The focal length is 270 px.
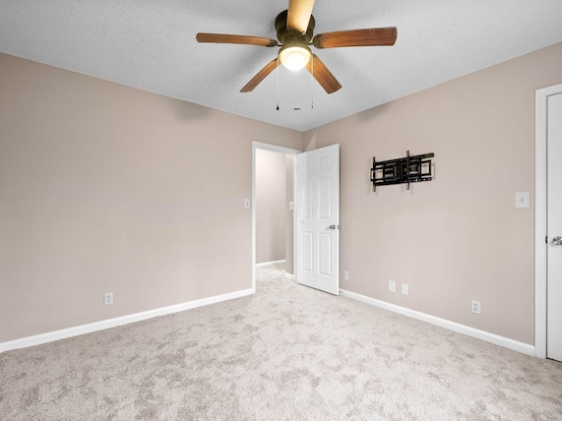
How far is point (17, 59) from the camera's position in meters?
2.37

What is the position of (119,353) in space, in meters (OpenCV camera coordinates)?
(-1.33, 1.18, 2.26)

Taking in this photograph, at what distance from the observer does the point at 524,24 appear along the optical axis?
1.87 m

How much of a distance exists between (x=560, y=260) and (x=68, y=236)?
4.22 metres

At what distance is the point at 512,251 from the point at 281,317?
89.8 inches

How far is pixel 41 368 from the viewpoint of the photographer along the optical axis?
206 centimetres

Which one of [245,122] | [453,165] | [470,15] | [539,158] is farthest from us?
[245,122]

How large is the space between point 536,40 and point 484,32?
482 millimetres

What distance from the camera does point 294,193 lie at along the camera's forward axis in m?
4.43

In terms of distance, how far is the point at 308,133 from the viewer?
4.39 m

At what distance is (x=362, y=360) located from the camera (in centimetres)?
211

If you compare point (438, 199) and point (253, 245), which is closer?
point (438, 199)

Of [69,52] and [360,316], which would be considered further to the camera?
[360,316]

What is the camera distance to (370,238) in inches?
135

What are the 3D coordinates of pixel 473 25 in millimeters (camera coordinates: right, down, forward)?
(1371, -1317, 1885)

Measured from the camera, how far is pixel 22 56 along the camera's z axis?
2.37 meters

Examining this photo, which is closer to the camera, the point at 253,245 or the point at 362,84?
the point at 362,84

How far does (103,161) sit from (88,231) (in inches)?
27.9

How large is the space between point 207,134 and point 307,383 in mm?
2911

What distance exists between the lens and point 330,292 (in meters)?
3.81

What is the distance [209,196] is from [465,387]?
3058mm

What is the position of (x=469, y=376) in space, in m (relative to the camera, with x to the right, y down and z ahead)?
(1.35, 1.19, 1.90)

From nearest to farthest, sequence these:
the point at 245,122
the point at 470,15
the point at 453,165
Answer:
the point at 470,15
the point at 453,165
the point at 245,122
